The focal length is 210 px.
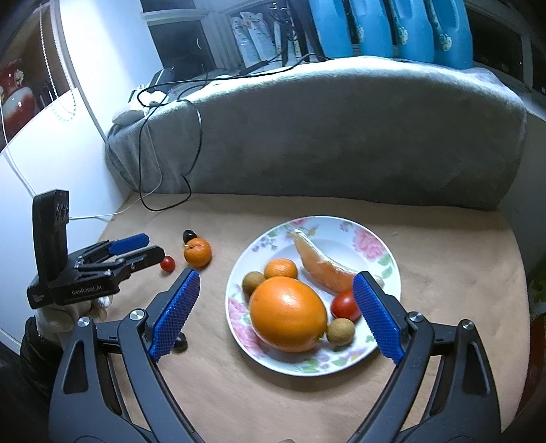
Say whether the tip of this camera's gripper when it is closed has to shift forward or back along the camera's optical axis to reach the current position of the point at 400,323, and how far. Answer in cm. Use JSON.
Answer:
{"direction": "back", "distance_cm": 6.4}

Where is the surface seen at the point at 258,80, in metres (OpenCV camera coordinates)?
(-0.020, -0.166, 0.220)

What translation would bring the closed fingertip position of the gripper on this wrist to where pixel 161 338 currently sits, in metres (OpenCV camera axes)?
(-0.045, 0.012, -0.066)

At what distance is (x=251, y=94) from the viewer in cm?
22.8

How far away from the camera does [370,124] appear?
0.207m

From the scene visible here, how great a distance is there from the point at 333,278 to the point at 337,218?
0.075m

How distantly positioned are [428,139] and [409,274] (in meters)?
0.156

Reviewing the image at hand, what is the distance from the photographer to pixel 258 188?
354 mm

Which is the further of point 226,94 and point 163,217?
point 163,217

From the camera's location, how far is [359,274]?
0.107 metres

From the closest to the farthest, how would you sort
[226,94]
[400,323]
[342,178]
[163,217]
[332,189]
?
1. [400,323]
2. [226,94]
3. [342,178]
4. [332,189]
5. [163,217]

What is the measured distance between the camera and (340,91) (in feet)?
0.627

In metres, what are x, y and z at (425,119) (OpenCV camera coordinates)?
(0.166, -0.107, 0.169)

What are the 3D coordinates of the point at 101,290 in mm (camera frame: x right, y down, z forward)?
(-149, 65, 126)

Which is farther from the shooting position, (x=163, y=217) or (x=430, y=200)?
(x=163, y=217)

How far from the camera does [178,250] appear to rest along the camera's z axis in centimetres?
32.2

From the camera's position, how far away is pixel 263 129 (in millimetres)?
263

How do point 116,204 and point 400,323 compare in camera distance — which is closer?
point 400,323

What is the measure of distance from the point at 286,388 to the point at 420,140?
0.299m

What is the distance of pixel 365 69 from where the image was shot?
16.7 centimetres

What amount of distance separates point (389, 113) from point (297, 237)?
0.567 feet

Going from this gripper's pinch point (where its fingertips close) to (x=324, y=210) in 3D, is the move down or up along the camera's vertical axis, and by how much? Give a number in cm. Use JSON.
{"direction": "up", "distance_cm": 4.4}

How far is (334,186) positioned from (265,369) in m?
0.253

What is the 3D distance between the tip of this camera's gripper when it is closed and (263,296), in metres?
0.050

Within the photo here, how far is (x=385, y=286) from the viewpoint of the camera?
17.5 centimetres

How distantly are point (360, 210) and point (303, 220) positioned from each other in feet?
0.299

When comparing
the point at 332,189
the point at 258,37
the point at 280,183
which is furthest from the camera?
the point at 258,37
